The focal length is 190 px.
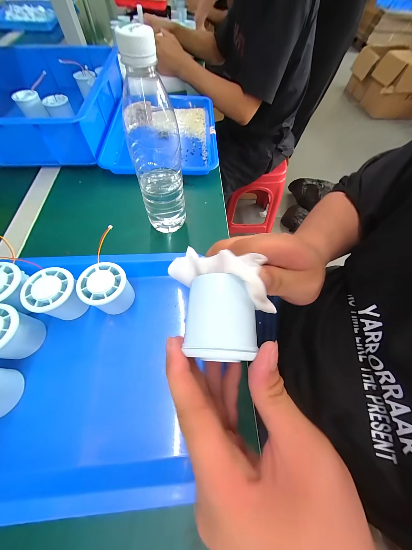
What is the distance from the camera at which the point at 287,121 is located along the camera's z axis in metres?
0.674

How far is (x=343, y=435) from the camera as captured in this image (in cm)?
21.7

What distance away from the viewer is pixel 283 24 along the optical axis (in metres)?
0.549

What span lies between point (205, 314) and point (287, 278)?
0.074 m

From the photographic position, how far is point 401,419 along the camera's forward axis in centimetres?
18.4

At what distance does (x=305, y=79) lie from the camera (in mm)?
630

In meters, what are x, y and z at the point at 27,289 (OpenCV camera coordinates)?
(-0.212, 0.017, 0.229)

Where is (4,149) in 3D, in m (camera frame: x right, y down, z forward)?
(-0.390, -0.243, 0.372)

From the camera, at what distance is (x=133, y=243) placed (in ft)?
1.127

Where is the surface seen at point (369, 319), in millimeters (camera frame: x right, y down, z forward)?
(190, 52, 224)

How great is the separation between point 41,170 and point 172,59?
454 mm

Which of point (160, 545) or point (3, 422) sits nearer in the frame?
point (160, 545)

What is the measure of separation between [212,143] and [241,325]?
48.3 centimetres

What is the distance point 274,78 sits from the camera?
0.749m

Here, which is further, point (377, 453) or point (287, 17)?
point (287, 17)

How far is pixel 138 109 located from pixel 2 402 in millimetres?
356

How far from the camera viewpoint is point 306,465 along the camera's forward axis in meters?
0.101

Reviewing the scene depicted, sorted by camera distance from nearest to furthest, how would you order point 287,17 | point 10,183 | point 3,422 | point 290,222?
point 3,422 → point 10,183 → point 287,17 → point 290,222

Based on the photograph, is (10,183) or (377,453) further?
(10,183)

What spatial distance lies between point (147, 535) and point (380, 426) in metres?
0.266

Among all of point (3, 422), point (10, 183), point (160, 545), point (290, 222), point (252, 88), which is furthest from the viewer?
point (290, 222)

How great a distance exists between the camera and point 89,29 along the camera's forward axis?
4.659ft

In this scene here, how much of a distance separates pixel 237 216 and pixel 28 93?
114.9 centimetres
